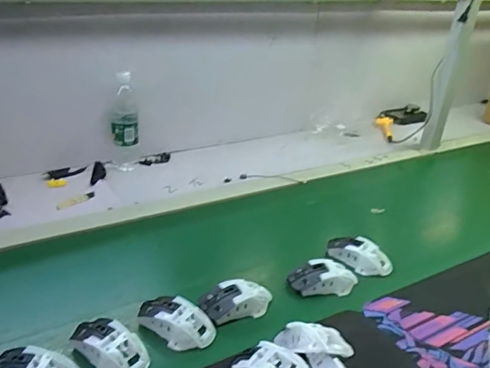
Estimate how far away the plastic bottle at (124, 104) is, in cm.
104.9
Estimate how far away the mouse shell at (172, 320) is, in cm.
65.5
